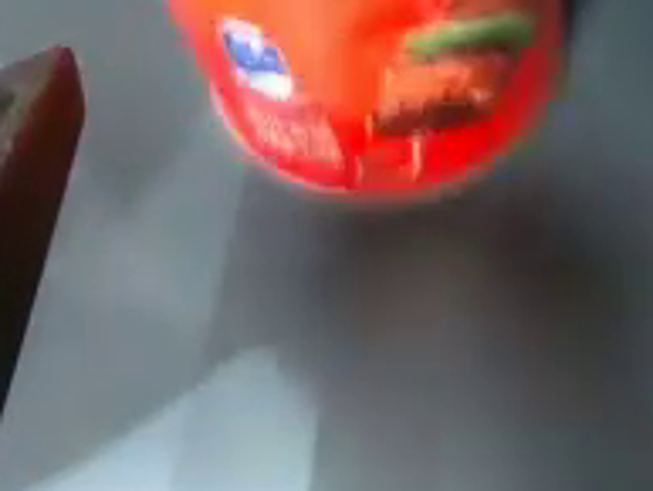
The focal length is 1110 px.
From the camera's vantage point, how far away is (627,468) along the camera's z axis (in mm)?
177

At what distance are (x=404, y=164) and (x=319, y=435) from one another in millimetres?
49

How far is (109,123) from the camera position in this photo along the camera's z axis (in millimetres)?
236

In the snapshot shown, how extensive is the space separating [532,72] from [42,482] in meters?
0.11

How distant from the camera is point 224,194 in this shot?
22.2 cm

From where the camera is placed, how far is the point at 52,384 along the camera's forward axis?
21.2 centimetres

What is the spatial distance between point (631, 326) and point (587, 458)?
0.075 feet

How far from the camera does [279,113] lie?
0.19 metres

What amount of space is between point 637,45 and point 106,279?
0.11 m

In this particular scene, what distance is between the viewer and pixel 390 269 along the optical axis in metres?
0.20

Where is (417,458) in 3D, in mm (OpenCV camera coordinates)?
(16, 35, 190)

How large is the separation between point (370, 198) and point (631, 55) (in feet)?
0.19

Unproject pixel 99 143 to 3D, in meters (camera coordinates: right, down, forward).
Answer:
(-0.046, -0.021, 0.234)

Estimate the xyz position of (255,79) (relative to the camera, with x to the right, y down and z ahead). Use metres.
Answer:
(-0.011, -0.027, 0.182)

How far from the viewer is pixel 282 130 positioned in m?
0.19

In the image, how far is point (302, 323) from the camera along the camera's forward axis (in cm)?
20.6

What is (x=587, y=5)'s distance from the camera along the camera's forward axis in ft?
0.70

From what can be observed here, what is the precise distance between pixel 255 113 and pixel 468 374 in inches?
2.28
